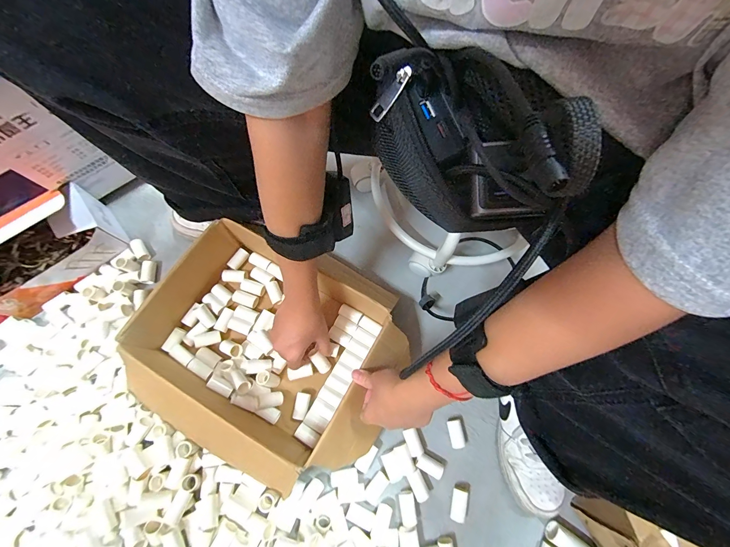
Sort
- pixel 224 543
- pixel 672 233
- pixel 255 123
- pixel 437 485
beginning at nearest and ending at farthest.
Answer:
pixel 672 233 → pixel 255 123 → pixel 224 543 → pixel 437 485

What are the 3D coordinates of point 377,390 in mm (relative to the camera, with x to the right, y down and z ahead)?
(13, 120, 325)

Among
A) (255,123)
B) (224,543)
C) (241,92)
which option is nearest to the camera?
(241,92)

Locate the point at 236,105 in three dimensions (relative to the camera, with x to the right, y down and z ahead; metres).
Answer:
(-0.081, -0.106, 0.201)

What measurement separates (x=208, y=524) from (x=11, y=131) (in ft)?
1.772

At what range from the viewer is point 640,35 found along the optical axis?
14.0 cm

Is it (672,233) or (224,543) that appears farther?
(224,543)

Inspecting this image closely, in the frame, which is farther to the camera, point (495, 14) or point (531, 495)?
point (531, 495)

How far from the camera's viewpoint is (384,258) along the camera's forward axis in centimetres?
54.8

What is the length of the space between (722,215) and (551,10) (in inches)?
4.34

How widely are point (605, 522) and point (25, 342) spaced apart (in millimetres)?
809

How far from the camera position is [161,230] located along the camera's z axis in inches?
21.64

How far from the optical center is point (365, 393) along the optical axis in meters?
0.393

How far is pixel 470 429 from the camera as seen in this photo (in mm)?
460

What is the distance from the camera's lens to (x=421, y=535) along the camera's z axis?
404 millimetres

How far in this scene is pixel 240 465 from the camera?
0.420m

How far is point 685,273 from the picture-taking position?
0.441ft

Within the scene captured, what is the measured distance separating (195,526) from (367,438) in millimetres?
232

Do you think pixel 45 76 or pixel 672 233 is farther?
pixel 45 76

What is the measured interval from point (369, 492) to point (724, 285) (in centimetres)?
43.0

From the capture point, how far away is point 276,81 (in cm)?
18.0

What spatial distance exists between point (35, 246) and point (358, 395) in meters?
0.502

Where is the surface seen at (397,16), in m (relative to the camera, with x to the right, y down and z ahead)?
(0.017, -0.135, 0.167)
